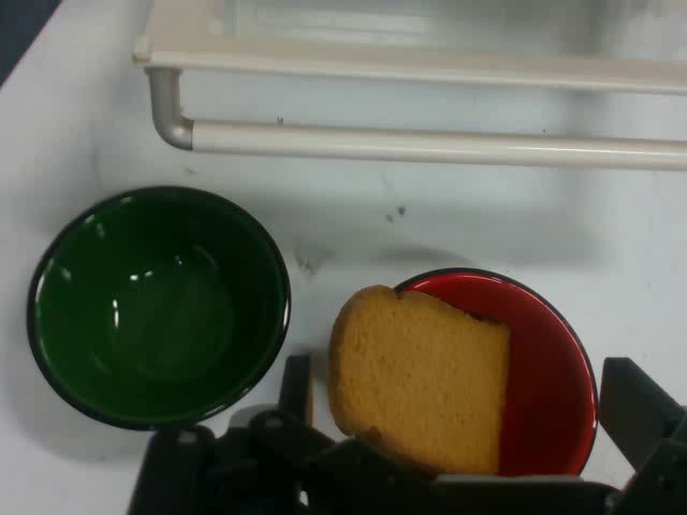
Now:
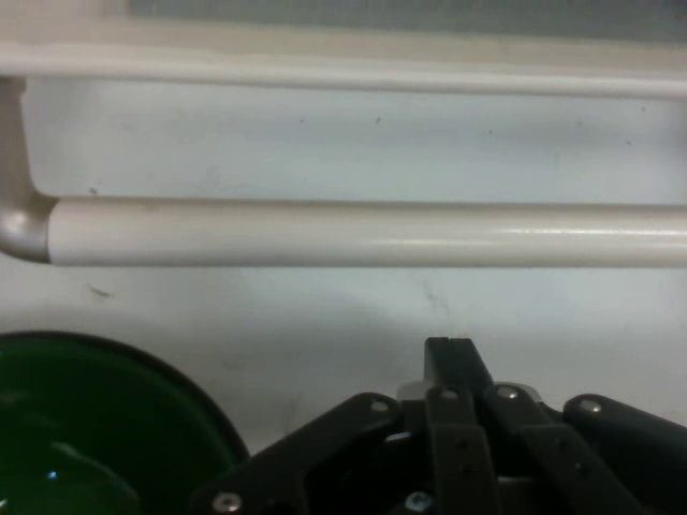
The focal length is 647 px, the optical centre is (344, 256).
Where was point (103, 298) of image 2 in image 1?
[191, 175]
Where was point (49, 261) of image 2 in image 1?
[192, 149]
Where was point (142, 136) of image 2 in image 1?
[209, 74]
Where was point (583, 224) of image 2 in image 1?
[441, 142]
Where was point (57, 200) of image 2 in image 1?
[193, 121]
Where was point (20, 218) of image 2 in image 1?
[181, 130]
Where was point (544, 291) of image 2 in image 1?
[455, 182]
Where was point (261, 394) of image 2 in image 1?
[282, 233]
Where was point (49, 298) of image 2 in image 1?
[161, 173]
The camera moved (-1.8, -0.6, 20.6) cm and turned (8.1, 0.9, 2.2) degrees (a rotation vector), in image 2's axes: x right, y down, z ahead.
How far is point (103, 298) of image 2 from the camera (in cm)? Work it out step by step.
Same point in image 1: (191, 175)
Lens distortion: small
Corrected for the turn = (191, 175) rotated by (-8.1, -0.9, -2.2) degrees = (180, 273)
Shift in x = 180 - 103 = 77 px
Pixels from centre = 180 - 344 = -164 px
Depth = (focal length · move right - pixels from centre · move ahead) / shift = (647 · (-1.8) - (-164) · 20.6) / 77 = (-1164.6 - (-3378.4)) / 77 = 2213.8 / 77 = 28.8 cm
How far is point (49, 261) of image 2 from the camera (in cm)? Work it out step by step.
Same point in image 1: (192, 149)
Lens distortion: small
Corrected for the turn = (192, 149) rotated by (-8.1, -0.9, -2.2) degrees = (181, 247)
Shift in x = 181 - 49 = 132 px
Pixels from centre = 181 - 344 = -163 px
Depth = (focal length · move right - pixels from centre · move ahead) / shift = (647 · (-1.8) - (-163) · 20.6) / 132 = (-1164.6 - (-3357.8)) / 132 = 2193.2 / 132 = 16.6 cm
